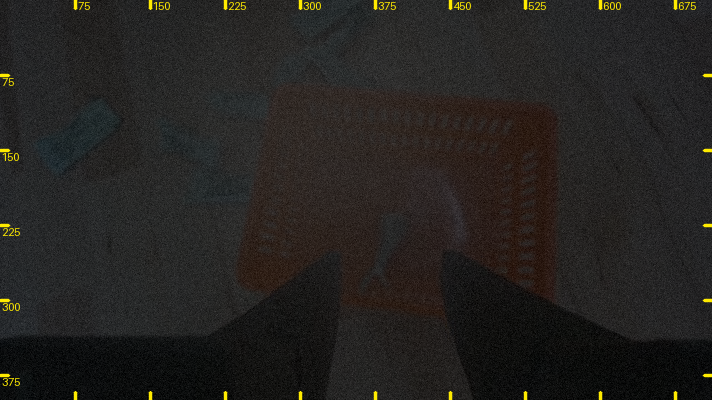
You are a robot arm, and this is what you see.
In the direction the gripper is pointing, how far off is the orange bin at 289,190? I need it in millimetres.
113
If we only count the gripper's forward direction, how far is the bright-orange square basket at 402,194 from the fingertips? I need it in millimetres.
132
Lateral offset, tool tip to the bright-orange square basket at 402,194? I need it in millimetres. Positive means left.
-19
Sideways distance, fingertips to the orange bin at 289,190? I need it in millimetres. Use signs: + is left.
52
